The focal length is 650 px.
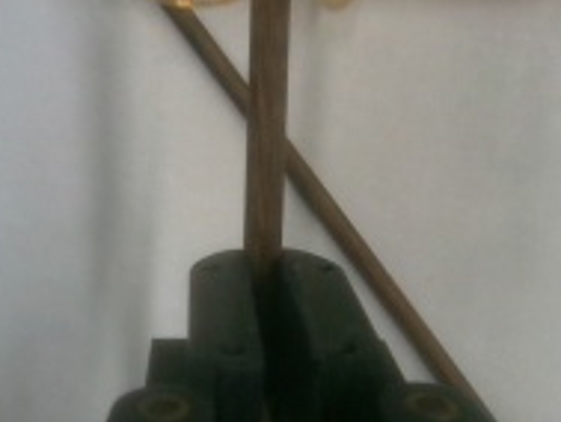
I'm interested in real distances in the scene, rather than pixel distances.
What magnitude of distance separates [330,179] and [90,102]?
0.060 m

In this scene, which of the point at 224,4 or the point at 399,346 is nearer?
the point at 224,4

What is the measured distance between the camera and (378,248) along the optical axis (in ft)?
0.549

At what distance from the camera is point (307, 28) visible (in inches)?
6.18

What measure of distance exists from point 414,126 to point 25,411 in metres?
0.117

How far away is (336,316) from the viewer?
80 millimetres

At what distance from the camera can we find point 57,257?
140mm

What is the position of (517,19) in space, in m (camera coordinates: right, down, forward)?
(0.060, -0.048, 0.176)

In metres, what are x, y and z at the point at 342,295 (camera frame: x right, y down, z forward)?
(0.008, 0.011, 0.084)

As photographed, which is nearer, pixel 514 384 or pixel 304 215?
pixel 304 215

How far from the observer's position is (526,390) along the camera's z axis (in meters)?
0.186

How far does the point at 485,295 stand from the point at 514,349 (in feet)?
0.061

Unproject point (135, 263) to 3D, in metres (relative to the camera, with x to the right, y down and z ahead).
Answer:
(-0.034, 0.012, 0.146)

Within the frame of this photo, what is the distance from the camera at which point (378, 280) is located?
0.166 m

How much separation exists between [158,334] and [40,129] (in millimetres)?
54

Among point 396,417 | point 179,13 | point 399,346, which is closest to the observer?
point 396,417

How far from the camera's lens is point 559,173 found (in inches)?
7.25

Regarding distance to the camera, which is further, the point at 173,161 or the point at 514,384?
the point at 514,384

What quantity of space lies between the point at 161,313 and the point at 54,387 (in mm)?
30

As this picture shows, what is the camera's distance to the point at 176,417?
0.060 meters

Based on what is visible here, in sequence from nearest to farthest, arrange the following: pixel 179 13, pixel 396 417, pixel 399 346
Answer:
1. pixel 396 417
2. pixel 179 13
3. pixel 399 346

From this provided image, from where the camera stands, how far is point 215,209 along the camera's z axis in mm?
152

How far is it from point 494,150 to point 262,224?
10.3 cm
